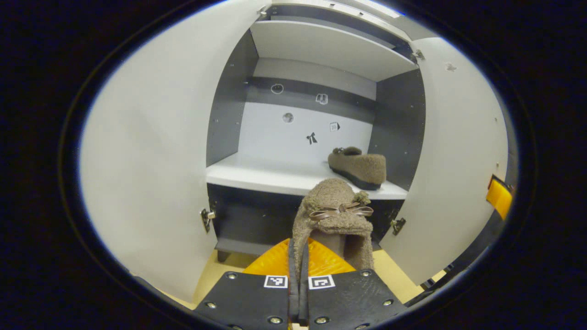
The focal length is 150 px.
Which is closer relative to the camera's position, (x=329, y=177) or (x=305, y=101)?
(x=329, y=177)

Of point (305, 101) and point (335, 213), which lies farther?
point (305, 101)

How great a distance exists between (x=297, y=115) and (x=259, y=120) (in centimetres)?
14.5

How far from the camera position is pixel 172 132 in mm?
139

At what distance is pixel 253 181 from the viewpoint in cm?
26.5

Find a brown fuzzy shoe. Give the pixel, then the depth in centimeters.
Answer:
[337, 213], 14.1 centimeters

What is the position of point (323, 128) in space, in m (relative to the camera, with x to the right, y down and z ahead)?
(0.115, -0.167, 0.534)

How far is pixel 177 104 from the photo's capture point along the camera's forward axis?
0.432 feet

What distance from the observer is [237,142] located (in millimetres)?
505

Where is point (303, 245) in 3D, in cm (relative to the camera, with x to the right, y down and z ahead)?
(0.9, 8.1, 11.6)

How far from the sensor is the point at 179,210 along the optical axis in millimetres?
171

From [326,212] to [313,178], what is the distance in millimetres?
199

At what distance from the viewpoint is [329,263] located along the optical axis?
87mm

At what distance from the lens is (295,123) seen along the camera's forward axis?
524mm

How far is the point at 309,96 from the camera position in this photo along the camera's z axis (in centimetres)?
49.9

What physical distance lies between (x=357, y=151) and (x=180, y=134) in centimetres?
39.0

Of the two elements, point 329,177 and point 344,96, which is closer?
point 329,177

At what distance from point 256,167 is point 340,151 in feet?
0.768
